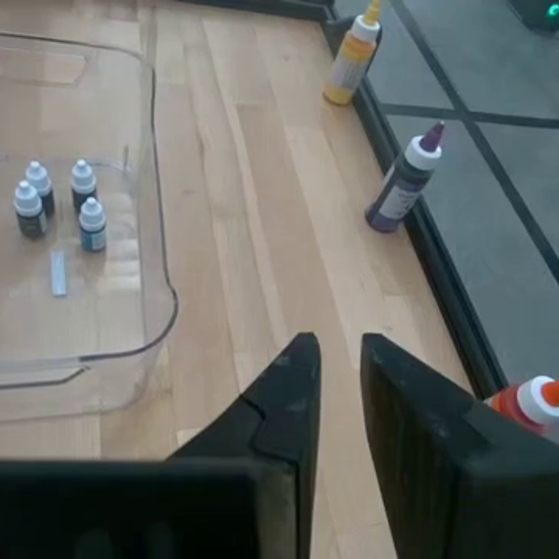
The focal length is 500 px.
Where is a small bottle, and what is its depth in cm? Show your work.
Position in the image: (31, 219)
Edge pixels: (21, 182), (36, 238)
Apparent size = √((36 − 21)² + (238 − 182)²) = 58 px
True size ≈ 4.5 cm
Depth = focal length × true size / apparent size = 500 × 4.5 / 58 = 38.8 cm
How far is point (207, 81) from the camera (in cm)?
54.7
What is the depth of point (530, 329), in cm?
162.4
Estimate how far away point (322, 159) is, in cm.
52.6
